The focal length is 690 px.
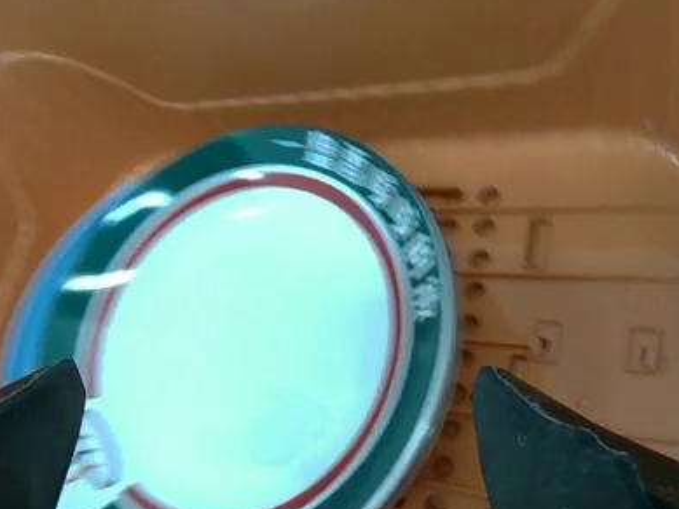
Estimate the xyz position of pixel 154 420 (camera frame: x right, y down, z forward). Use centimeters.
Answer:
(-8.1, 7.3, 29.0)

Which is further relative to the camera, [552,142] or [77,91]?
[77,91]

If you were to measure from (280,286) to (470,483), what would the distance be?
4.43 inches

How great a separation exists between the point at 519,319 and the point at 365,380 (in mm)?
81

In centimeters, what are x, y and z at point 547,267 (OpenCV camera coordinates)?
(8.9, 0.6, 29.9)

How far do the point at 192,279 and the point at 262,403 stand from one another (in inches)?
2.83

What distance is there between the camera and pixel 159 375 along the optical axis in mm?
299

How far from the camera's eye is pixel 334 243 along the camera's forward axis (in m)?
0.284

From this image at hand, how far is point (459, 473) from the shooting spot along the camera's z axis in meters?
0.276

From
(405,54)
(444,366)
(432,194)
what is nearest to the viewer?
(444,366)

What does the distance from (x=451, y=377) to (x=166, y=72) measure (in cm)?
21.9

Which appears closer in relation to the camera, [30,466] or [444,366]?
[30,466]

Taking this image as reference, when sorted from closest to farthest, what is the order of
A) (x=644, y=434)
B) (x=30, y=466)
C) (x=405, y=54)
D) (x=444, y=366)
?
(x=30, y=466) → (x=444, y=366) → (x=644, y=434) → (x=405, y=54)

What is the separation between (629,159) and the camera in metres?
0.302

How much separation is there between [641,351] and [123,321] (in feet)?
0.734

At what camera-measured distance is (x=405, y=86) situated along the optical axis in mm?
317

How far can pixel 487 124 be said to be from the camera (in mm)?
326

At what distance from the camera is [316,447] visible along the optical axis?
25.0 cm

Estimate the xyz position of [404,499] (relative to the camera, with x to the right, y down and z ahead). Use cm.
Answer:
(2.7, 10.3, 28.2)

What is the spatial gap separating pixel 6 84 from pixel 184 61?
0.323 feet

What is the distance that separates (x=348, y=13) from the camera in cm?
28.7

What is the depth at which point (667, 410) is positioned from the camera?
0.254 metres

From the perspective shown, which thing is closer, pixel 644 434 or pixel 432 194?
pixel 644 434
